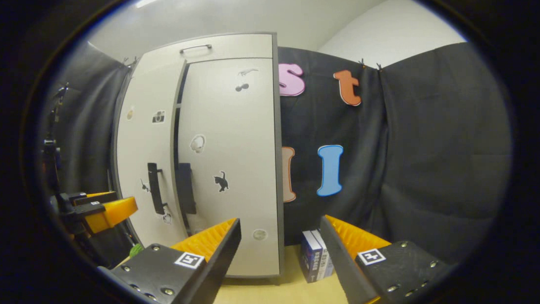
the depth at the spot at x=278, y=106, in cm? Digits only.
39.2
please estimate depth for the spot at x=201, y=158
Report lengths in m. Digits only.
0.369
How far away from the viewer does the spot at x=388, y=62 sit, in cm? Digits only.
72.3
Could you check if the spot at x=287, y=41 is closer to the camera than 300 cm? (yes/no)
Yes
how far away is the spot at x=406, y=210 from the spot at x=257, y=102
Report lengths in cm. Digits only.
99.3
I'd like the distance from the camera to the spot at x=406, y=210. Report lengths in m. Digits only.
0.592
